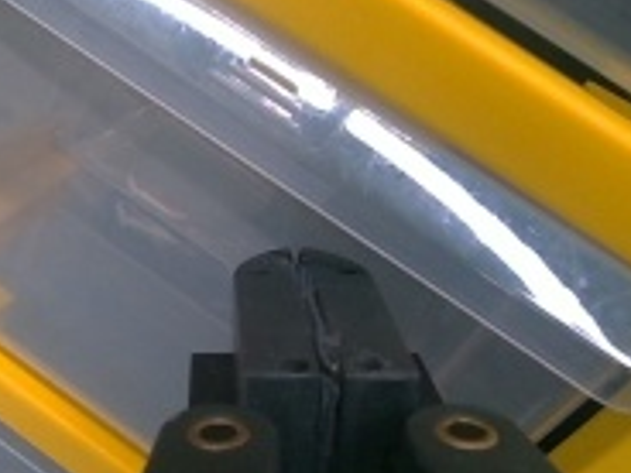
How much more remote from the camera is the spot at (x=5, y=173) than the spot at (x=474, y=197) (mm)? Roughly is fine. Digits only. 27
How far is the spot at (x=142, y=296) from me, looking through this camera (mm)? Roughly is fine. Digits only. 105
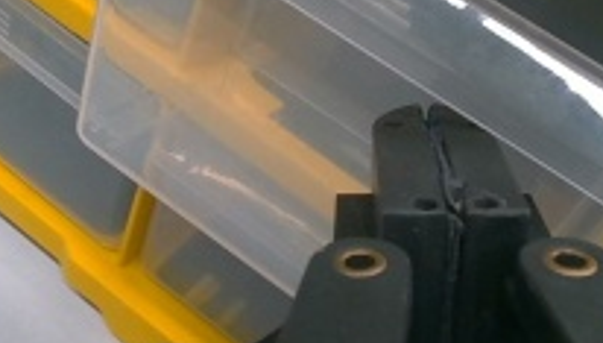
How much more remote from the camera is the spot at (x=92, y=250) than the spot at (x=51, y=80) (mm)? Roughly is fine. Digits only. 47
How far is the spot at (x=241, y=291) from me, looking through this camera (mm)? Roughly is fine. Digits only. 225
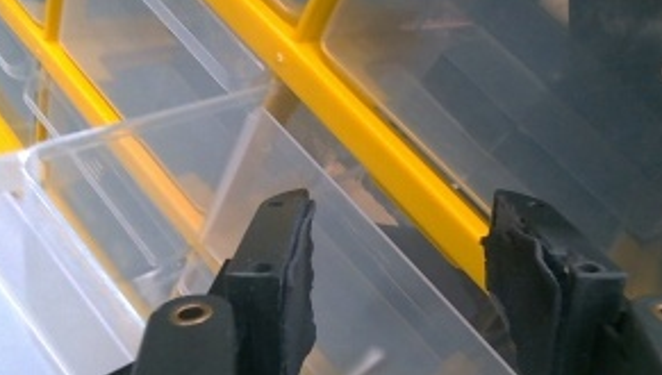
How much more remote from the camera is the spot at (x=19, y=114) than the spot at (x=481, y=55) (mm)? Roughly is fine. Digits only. 173
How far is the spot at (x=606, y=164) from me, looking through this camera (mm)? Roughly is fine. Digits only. 106
